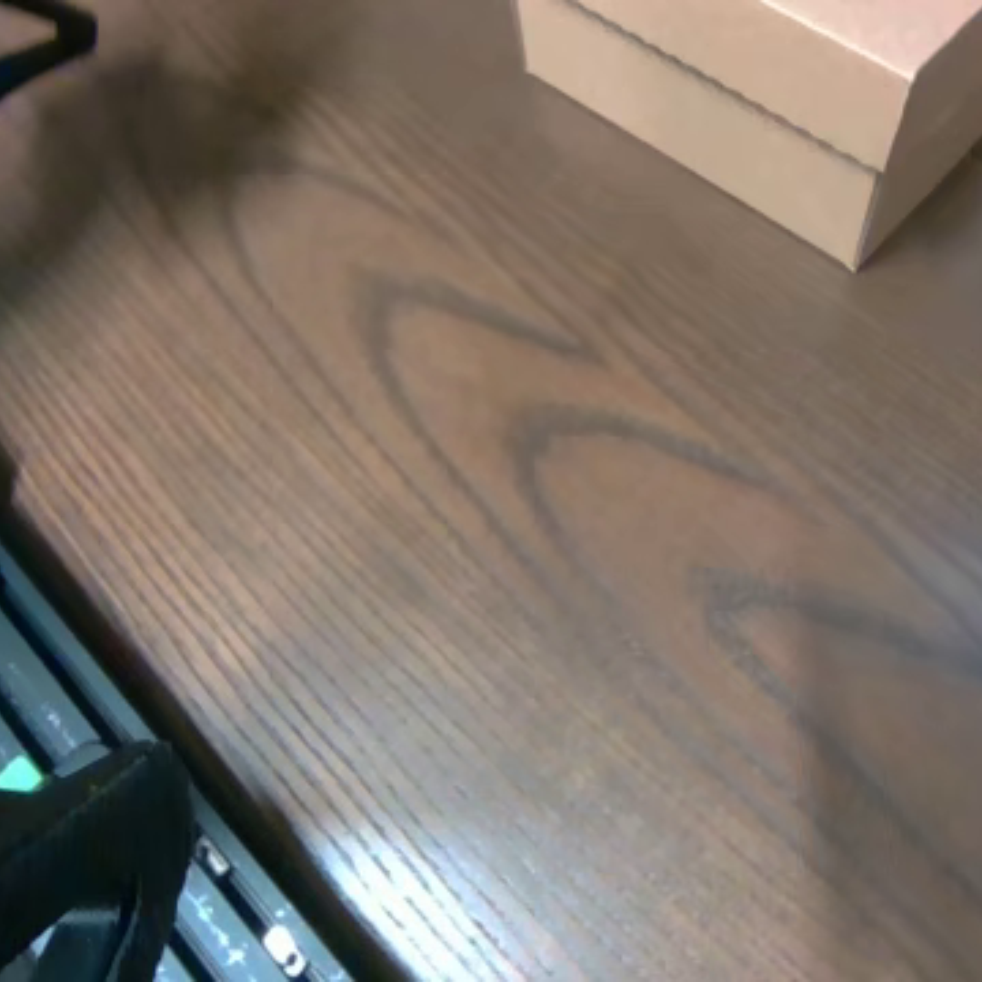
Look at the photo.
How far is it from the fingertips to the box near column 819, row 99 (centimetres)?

27.4 cm

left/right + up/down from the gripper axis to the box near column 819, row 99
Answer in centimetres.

right by 6.8 cm, up by 6.7 cm

